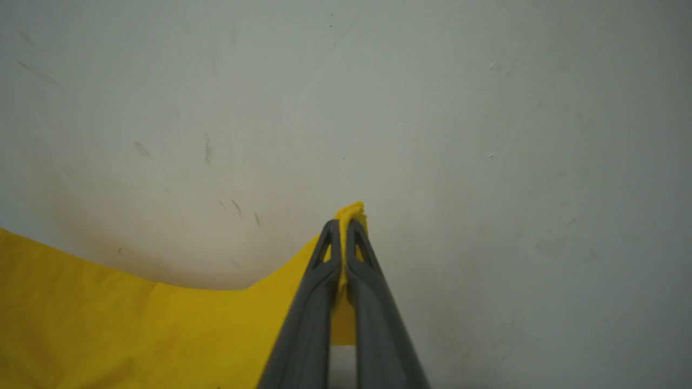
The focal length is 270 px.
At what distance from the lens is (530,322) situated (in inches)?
10.53

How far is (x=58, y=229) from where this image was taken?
11.20 inches

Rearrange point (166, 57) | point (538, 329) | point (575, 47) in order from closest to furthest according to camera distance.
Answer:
point (575, 47), point (166, 57), point (538, 329)

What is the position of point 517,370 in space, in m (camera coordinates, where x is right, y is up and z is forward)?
(0.207, -0.213, 0.310)

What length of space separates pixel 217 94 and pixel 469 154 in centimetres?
19.1

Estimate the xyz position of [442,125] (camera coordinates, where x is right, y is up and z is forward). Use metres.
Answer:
(0.070, 0.048, 0.189)

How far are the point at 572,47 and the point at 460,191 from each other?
11.4 cm

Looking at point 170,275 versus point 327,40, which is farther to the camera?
point 170,275

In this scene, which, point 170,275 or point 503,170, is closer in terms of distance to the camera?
point 503,170

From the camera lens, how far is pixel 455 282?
0.833 ft

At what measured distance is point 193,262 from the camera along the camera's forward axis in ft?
0.929

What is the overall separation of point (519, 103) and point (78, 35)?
0.319 metres

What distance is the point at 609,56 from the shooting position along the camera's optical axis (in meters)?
0.157

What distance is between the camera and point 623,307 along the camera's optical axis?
0.244 meters

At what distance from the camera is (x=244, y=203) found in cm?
23.8

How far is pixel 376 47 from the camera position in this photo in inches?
6.77

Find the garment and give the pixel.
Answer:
(134, 324)

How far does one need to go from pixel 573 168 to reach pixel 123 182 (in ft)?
1.232
